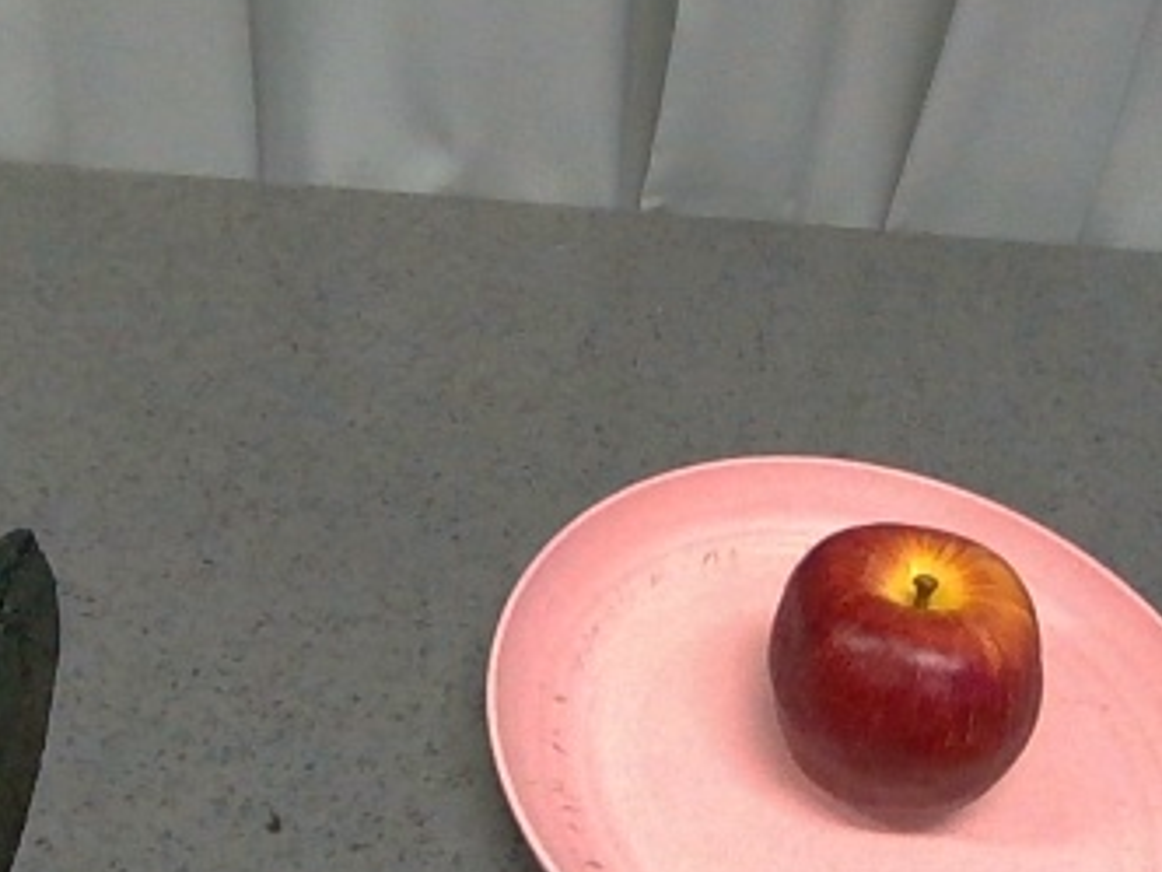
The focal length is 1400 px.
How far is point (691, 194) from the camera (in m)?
0.74
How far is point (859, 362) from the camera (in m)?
0.63
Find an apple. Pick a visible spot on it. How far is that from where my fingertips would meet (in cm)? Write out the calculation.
Where the fingertips would meet: pixel (636, 575), depth ≈ 10.2 cm
Apple: pixel (904, 635), depth ≈ 38.2 cm
Forward = object depth - fingertip depth = 38.2 - 10.2 = 28.0 cm
Right of the fingertips ≈ 10.2 cm
Down from the fingertips ≈ 6.7 cm
Total distance = √(forward² + right² + down²) = √(28.0² + 10.2² + 6.7²) = 30.5 cm
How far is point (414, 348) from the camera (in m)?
0.62
